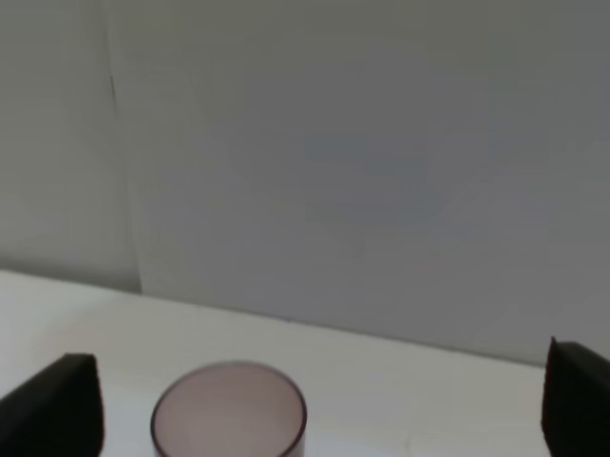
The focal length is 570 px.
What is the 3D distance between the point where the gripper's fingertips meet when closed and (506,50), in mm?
327

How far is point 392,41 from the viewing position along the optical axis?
399 millimetres

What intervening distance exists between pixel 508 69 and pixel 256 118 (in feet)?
0.620

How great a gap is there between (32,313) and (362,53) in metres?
0.377

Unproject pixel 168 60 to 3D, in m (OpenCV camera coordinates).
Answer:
(-0.107, -0.137, 0.460)

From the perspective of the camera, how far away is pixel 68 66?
1.625 feet

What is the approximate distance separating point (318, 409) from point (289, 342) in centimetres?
8.4

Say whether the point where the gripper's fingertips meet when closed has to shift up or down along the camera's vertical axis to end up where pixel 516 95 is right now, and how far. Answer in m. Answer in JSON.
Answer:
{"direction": "up", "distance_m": 0.123}

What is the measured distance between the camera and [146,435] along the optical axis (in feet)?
1.265

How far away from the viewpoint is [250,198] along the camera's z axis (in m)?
0.494

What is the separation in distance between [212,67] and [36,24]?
0.533 ft

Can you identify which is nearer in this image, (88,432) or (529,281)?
(88,432)

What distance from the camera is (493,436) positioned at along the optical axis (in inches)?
15.76

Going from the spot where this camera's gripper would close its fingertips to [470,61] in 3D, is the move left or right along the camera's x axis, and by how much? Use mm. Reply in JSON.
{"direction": "right", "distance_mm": 108}

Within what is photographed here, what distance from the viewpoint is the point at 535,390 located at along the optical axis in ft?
1.478

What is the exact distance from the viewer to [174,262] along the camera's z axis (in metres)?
0.554

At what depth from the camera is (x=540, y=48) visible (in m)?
0.373

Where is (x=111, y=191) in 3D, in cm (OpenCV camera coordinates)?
(-18.0, -3.8, 54.5)

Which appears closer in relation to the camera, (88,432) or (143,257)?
(88,432)

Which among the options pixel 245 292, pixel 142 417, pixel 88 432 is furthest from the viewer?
pixel 245 292

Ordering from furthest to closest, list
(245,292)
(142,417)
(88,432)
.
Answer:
(245,292) → (142,417) → (88,432)

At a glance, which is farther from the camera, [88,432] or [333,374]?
[333,374]

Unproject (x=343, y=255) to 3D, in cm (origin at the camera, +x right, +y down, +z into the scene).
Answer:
(3.5, 2.0, 48.9)

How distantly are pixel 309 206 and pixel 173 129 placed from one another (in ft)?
0.434

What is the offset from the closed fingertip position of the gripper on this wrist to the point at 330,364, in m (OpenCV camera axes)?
(0.017, 0.076, 0.346)

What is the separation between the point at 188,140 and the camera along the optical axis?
0.488 m

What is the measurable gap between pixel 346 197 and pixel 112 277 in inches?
10.87
